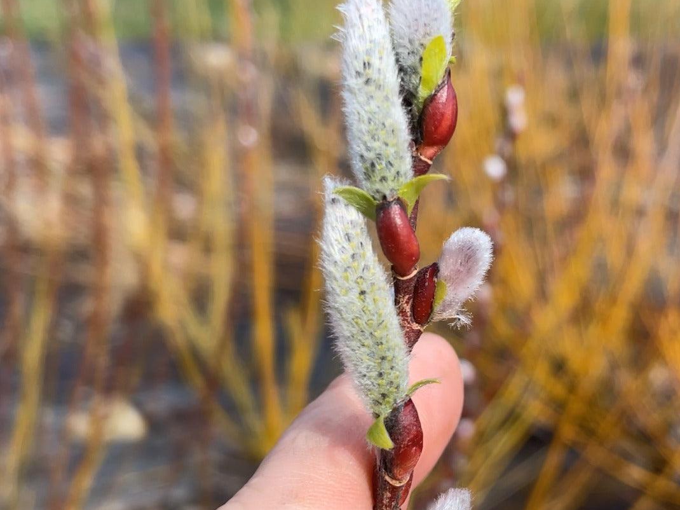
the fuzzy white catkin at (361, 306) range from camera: 7.1 in.
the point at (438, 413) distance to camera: 10.4 in.
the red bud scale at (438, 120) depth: 7.2 in.
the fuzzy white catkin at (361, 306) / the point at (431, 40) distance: 1.8 in.
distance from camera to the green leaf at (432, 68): 7.1 in.
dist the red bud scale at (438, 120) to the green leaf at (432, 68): 0.3 in.
